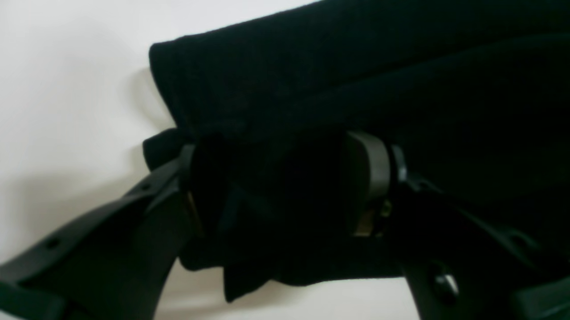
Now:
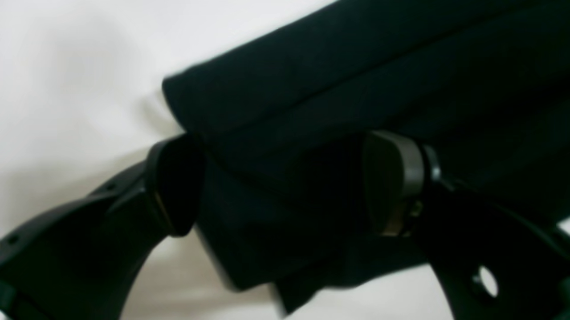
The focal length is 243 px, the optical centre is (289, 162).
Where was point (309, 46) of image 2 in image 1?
moved
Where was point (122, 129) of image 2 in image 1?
[147, 31]
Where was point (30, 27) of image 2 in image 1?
out of view
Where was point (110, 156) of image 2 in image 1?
[132, 66]
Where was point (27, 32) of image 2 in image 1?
out of view
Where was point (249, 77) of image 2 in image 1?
moved
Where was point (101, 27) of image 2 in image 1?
out of view
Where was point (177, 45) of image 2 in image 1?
out of view
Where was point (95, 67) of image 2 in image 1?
out of view
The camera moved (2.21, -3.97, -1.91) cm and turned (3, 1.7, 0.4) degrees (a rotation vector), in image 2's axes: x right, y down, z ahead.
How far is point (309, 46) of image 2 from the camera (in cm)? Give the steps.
In image 1: it moved, so can't triangulate
Depth by eye ≈ 10.6 cm
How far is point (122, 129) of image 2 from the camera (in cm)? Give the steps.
In image 1: (147, 31)
Lens distortion: small
Without the rotation = (147, 31) rotated by (-3, -1.7, -0.4) degrees = (140, 46)
Shift in y = 46 - 129 = -83 px
Pixels from centre = 46 - 162 = -116 px
Depth = (focal length × move down - pixels from centre × move ahead) / shift = (243 × (-3.97) - (-116) × (-1.91)) / (-83) = (-964.71 - 221.56) / (-83) = -1186.27 / (-83) = 14.3 cm
